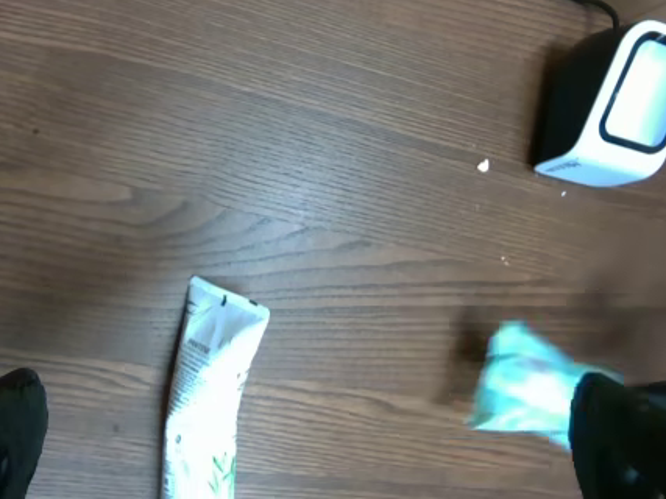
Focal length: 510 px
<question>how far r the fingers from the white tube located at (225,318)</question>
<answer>roughly 24.8 cm</answer>
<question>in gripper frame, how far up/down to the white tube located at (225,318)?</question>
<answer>13.4 cm down</answer>
